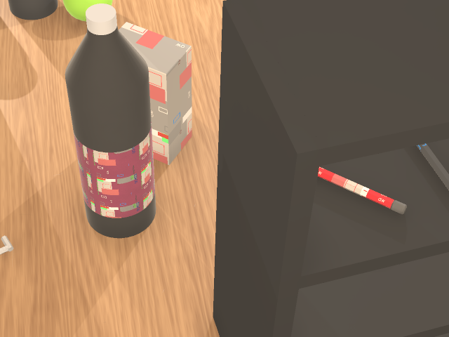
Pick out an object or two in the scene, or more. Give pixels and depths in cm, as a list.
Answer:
- bottle (112, 127): 88.9 cm

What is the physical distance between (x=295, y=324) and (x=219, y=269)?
0.119m

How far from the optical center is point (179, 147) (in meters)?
1.123

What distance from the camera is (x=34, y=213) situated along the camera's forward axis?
1.055m

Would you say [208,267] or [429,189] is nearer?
[429,189]

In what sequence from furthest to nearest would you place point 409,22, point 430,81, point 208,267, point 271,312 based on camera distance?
point 208,267, point 271,312, point 409,22, point 430,81

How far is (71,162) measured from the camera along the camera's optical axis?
1114 millimetres

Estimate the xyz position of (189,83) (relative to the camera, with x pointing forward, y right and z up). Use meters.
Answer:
(1.069, -0.045, 0.109)

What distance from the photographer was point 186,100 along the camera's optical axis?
108.5cm

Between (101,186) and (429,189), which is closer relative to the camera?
(429,189)

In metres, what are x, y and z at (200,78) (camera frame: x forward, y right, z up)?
(1.230, -0.036, 0.131)

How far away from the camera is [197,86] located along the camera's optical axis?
47.98 inches

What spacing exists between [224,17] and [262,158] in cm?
11.3

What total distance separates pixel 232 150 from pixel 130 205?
32.1 cm

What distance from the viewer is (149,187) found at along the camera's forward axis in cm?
99.7

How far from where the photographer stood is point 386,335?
0.769 metres

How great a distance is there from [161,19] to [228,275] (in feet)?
2.000

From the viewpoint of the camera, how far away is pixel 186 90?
1070 mm
